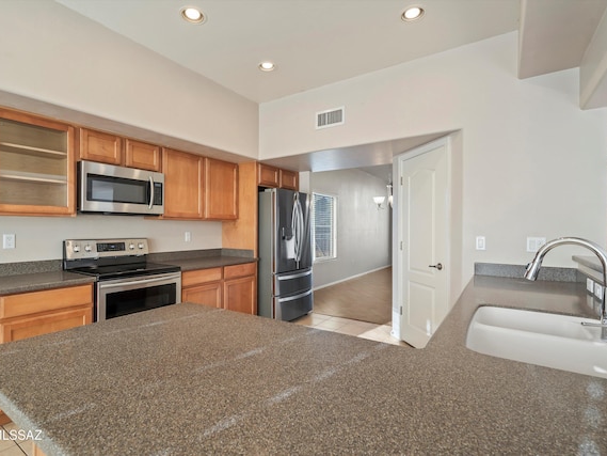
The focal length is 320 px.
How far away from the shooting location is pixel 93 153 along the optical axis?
2645 millimetres

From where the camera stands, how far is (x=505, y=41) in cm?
257

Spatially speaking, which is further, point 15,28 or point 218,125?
point 218,125

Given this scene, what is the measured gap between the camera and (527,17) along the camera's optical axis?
180 centimetres

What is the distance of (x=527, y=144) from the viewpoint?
250 cm

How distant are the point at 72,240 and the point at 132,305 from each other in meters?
0.81

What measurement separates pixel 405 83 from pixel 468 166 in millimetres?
972

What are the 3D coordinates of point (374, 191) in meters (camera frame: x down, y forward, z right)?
(-1.10, 9.64, 2.14)

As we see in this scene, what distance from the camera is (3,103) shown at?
82.8 inches

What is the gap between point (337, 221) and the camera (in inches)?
290

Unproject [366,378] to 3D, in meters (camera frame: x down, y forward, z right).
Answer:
(0.36, 0.77, 0.15)

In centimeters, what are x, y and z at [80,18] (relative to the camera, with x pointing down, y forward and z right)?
(-156, 229, -167)

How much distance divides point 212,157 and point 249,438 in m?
3.57

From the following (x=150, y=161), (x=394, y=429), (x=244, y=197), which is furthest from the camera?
(x=244, y=197)

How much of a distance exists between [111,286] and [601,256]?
2.93 metres

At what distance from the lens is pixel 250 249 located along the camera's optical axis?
4.09 meters

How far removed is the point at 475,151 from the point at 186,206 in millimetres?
2861

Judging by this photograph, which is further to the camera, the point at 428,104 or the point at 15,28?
the point at 428,104

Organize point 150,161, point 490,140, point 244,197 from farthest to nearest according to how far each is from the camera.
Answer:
point 244,197, point 150,161, point 490,140

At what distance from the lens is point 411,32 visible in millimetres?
2535

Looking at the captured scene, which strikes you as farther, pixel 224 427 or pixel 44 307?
pixel 44 307

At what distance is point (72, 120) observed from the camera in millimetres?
2450

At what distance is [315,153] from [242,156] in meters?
0.89
